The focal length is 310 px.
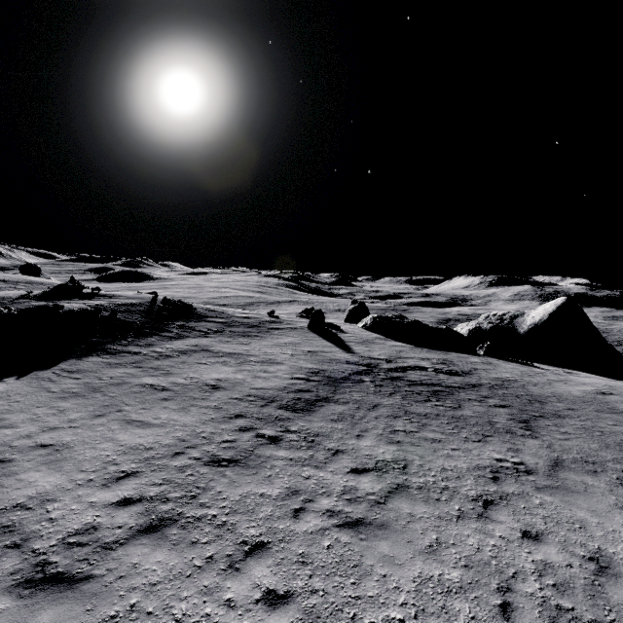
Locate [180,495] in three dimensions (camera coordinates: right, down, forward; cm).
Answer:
(-315, 444, 749)

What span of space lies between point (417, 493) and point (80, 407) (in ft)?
39.2

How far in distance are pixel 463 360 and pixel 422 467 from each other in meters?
14.4

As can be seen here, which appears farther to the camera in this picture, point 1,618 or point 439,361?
point 439,361

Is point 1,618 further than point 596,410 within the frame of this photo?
No

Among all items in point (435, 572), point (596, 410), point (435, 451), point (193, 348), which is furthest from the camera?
point (193, 348)

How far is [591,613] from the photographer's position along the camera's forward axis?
5.37 meters

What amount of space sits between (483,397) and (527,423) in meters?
2.54

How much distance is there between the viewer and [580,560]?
253 inches

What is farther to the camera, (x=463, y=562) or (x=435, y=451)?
(x=435, y=451)

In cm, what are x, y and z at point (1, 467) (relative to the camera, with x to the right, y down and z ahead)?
(-802, 404, 805)

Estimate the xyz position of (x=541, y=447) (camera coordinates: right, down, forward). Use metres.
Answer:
(8.05, 4.75, 10.89)

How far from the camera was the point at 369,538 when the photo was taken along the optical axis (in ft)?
21.7

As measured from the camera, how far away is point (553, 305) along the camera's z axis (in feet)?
99.5

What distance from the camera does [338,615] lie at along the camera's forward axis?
5066 mm

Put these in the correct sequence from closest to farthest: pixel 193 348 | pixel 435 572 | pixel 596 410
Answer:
pixel 435 572, pixel 596 410, pixel 193 348

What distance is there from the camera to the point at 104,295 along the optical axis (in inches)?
1194

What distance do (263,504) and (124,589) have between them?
116 inches

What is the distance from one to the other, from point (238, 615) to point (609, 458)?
12.4 m

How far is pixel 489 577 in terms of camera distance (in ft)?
19.4

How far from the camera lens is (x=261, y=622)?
4887 mm

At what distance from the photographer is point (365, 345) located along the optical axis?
2366cm

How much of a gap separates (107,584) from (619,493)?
12.6m
